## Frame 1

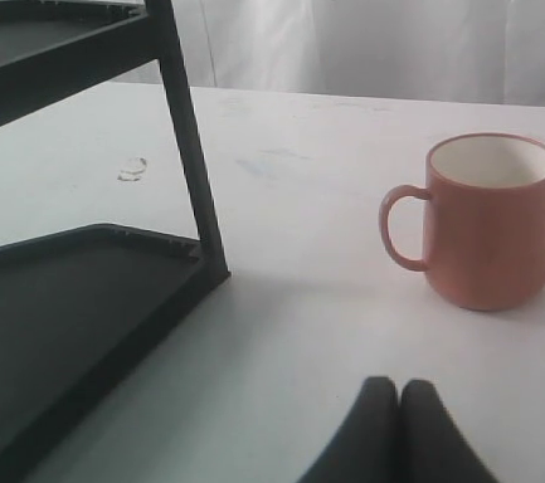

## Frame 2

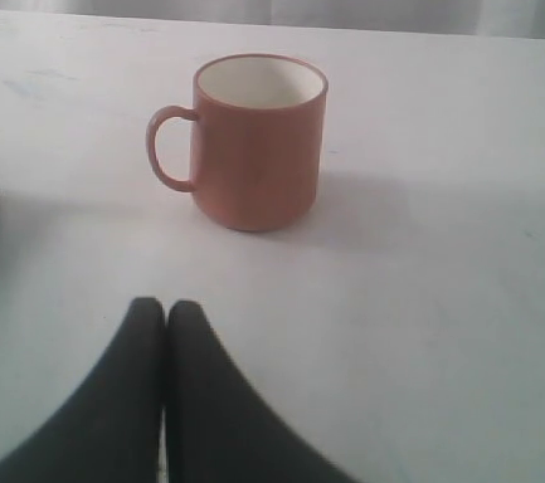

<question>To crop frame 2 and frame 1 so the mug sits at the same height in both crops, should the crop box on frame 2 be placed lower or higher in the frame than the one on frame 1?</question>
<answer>higher</answer>
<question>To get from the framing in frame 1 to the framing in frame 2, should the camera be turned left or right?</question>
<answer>right</answer>
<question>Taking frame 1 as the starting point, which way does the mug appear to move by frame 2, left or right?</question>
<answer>left</answer>
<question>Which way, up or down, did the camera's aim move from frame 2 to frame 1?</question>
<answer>up</answer>
